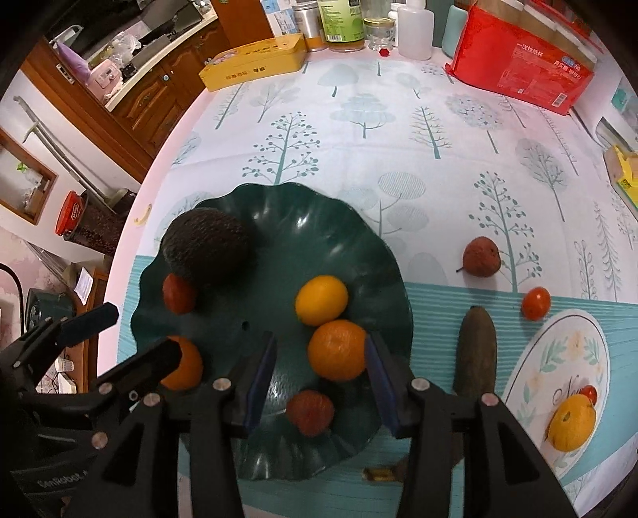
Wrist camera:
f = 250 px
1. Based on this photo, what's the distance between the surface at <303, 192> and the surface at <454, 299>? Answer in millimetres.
Approximately 143 mm.
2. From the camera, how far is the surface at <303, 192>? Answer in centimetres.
I'd estimate 18.2 cm.
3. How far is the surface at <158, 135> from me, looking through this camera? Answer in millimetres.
Somewhere near 871 mm.
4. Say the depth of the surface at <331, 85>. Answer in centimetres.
Maybe 26.1 cm.
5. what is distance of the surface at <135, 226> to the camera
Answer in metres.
Roughly 0.249 m.
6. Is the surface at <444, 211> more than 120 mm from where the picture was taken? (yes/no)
Yes
